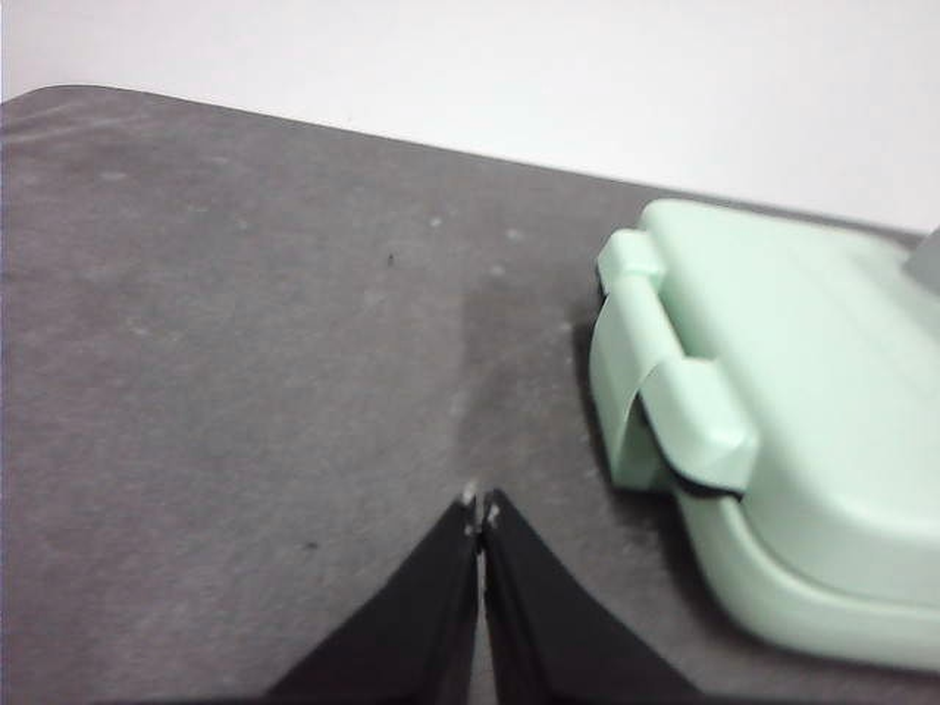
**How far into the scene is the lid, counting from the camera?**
Maybe 0.233 metres.

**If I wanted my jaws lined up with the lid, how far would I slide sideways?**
About 0.111 metres to the right, I think.

